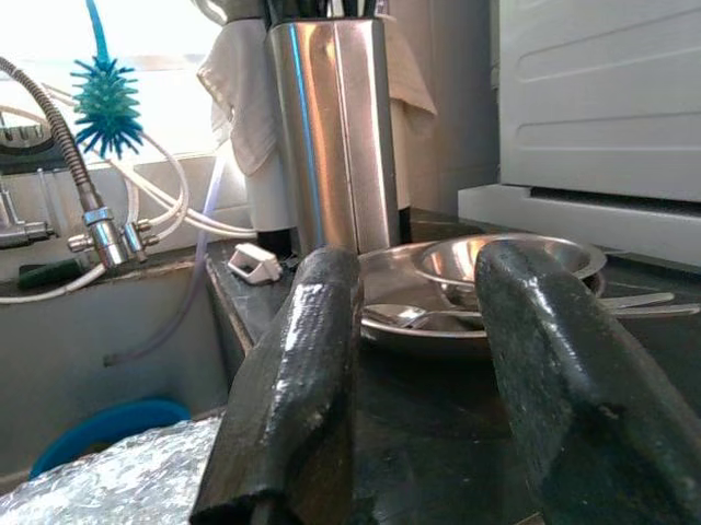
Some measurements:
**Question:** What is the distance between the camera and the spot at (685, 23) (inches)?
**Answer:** About 14.9 inches.

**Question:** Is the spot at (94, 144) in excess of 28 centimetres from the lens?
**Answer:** yep

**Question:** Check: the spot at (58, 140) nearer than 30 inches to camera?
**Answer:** yep

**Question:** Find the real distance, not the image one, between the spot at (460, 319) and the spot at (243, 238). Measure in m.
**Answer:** 0.385 metres

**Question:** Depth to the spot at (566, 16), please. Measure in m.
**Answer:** Close to 0.474 metres.

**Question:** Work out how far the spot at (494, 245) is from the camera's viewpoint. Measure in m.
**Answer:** 0.091 metres or so.

